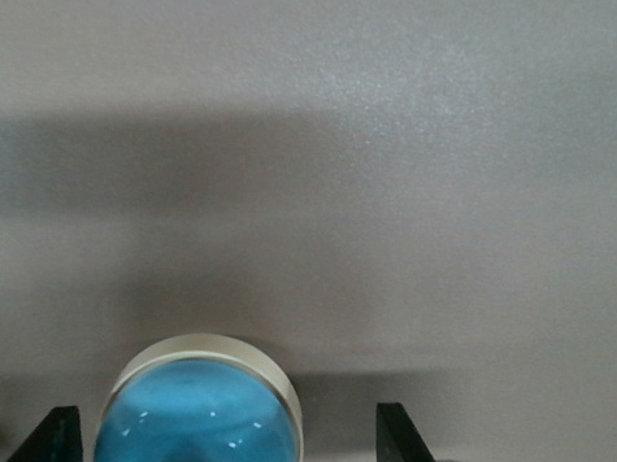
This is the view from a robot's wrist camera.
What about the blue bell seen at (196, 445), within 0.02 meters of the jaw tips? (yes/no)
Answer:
No
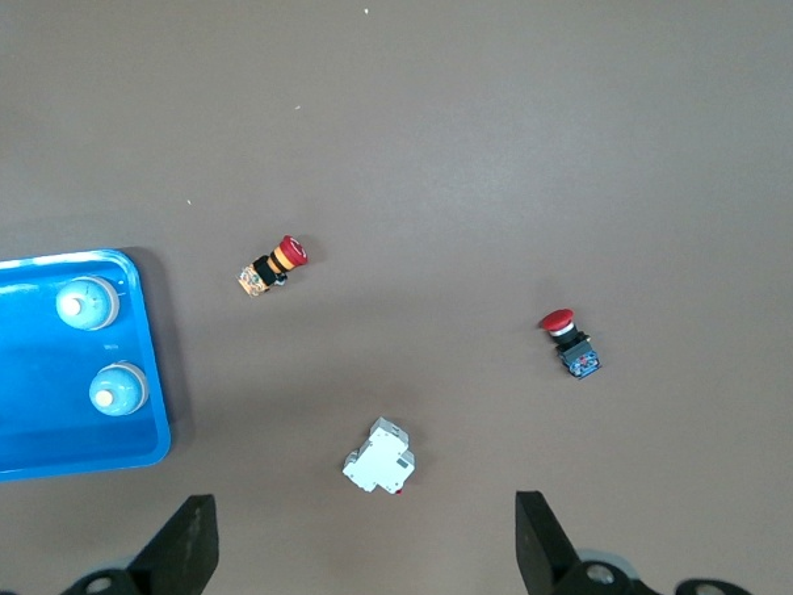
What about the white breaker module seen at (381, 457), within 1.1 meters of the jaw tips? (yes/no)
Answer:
Yes
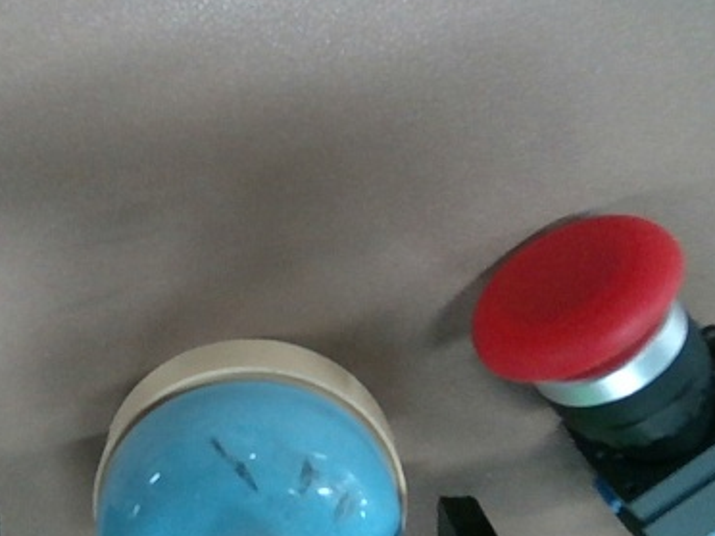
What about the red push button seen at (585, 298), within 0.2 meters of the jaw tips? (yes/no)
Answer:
Yes
